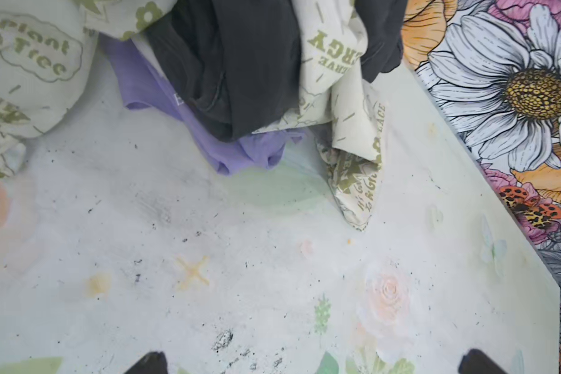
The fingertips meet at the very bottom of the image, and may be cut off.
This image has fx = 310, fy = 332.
Estimate how much forward motion is left before the fingertips draw level with the cream cloth @ (8,27). No need to be exact. Say it as you would aloud.
Five inches

State the up/down offset of the grey garment @ (249,52) from the gripper's pointing line in the gripper frame. No need to be exact. Say it as you would aloud.
Three inches up

Given the gripper's current pointing direction, how far ahead of the fingertips is the grey garment @ (249,52)? No need to be exact. Say it as you would aloud.
Seven inches

Is the grey garment @ (249,52) on the left or right of the gripper as seen in the photo?
Left

Which way should I jog the tool to line it up with the cream cloth @ (8,27), left or right?
Left

